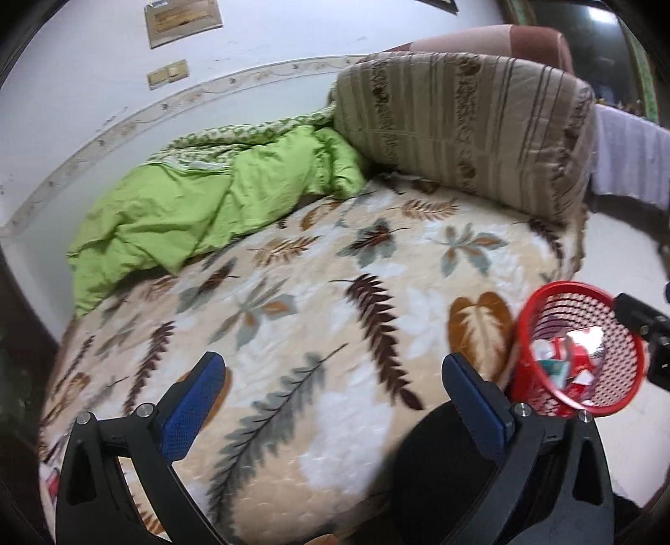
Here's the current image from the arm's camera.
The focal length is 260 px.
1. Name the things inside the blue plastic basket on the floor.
The basket is red, not blue; it holds what looks like crumpled packaging.
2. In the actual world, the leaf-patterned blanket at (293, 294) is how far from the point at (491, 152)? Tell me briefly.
roughly 50.0 cm
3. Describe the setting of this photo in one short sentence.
It's a bedroom with a bed against a white wall.
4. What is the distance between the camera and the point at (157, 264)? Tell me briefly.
It's about 57.1 cm away.
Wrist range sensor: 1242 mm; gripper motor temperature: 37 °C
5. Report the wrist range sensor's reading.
1242 mm
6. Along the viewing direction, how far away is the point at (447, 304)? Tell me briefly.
30.7 cm.
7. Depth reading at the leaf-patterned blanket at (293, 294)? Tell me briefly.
Roughly 41.9 cm from the viewpoint.
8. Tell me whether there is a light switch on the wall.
Yes, there is.
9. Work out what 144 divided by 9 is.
144 divided by 9 is 16.
